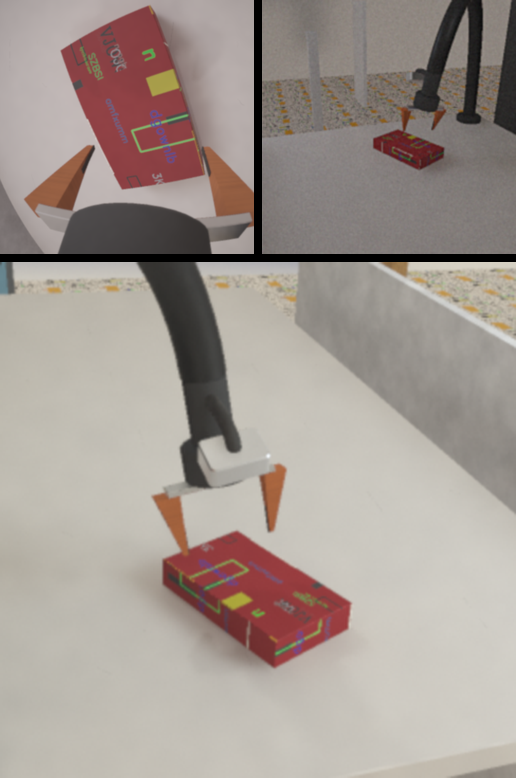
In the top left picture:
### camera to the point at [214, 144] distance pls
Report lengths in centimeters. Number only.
19.2

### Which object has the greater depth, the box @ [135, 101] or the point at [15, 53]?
point at [15, 53]

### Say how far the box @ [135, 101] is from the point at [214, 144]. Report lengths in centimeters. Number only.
10.9

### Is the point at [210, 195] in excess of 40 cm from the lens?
No

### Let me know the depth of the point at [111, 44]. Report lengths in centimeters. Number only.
15.4

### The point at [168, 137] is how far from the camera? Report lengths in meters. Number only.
0.171

